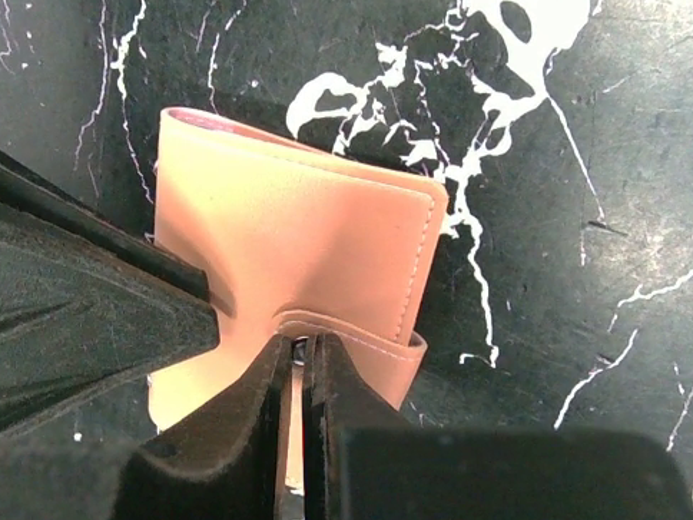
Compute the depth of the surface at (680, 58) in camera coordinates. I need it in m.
It's roughly 0.118 m from the lens.

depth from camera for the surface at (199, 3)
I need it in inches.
Looks like 5.6 in.

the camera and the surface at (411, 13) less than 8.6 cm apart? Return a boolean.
false

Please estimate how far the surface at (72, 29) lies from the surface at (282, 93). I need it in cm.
Estimated: 6.4 cm.

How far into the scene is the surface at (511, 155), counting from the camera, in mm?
That's 135 mm.

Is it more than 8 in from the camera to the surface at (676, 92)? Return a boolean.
false

